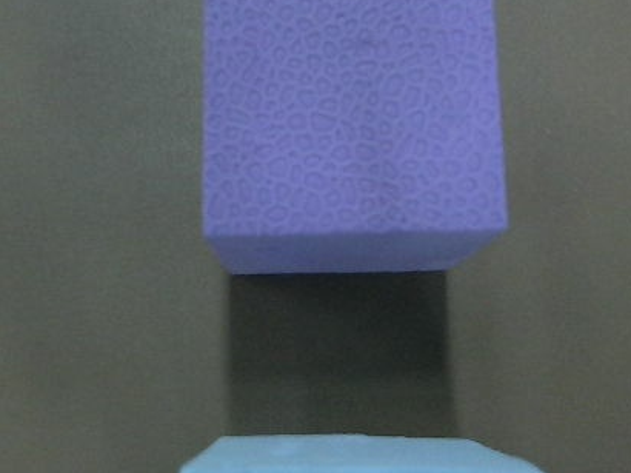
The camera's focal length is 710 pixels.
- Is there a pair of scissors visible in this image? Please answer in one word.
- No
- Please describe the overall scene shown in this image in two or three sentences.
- A purple block with a raised, pebble-like pattern on its face occupies the upper middle of the view, against a plain grey-brown surface. A dark shadow lies just below the block. Part of a smooth, pale blue object is visible at the bottom edge.
- Are the camera and the purple block seen at (354,113) separated by more than 7.6 cm? (yes/no)
- yes
- How far off is pixel (367,355) from whoever took this picture (centimetres)? Roughly is fine.
- Depth: 20 cm.
- Do you think pixel (71,384) or pixel (348,242) is closer to the camera?
- That's pixel (348,242).
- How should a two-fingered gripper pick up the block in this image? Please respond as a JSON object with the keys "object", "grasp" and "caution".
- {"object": "purple block", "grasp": "Centre the gripper over the block and close the fingers on two opposite sides.", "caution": "Align the fingers with the flat sides so that the block does not twist."}
- What is the depth value of pixel (576,429) (centimetres)? Roughly is fine.
- The depth is 19 cm.
